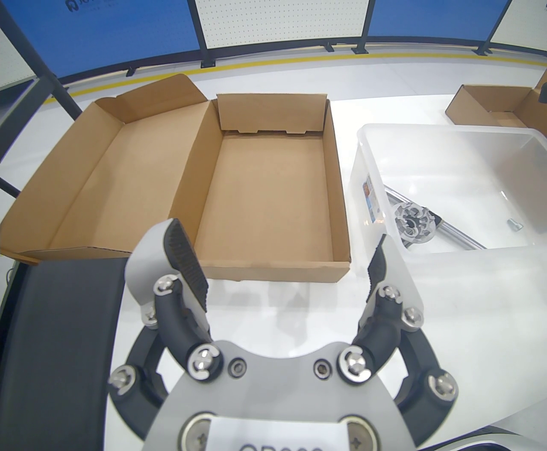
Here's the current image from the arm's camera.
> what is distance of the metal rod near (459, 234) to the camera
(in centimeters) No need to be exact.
~27 centimetres
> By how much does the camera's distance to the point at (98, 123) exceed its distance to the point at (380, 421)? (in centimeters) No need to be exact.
~30 centimetres
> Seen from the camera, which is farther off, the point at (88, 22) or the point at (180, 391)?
the point at (88, 22)
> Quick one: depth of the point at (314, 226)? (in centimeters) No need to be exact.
~31 centimetres
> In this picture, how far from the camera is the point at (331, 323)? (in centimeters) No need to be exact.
~25 centimetres
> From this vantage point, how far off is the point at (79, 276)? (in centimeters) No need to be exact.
~29 centimetres
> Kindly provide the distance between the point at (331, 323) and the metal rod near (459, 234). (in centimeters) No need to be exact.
~22 centimetres
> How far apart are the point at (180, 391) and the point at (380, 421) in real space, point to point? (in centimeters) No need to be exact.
~6 centimetres
